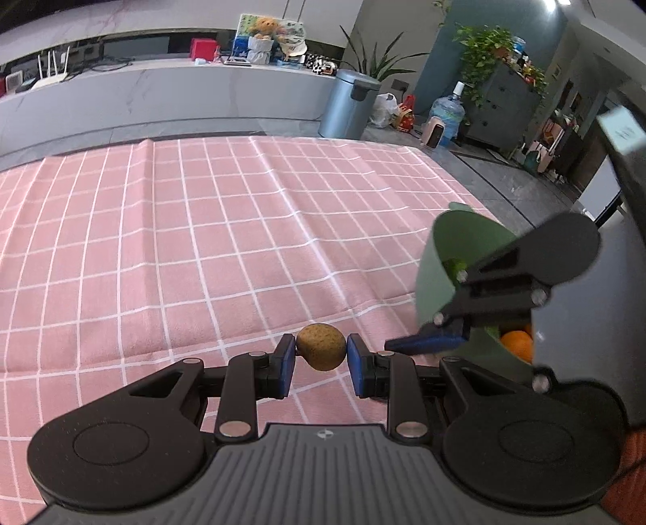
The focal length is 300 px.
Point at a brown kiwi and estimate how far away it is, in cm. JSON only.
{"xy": [322, 346], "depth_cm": 15.4}
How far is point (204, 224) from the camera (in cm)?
28.3
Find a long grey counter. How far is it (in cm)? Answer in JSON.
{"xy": [162, 97], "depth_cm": 113.1}
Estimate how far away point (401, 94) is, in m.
2.043
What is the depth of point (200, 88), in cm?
119.8
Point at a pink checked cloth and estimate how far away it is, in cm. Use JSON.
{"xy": [202, 242], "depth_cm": 26.6}
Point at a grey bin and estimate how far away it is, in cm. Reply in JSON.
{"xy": [349, 105], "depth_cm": 135.0}
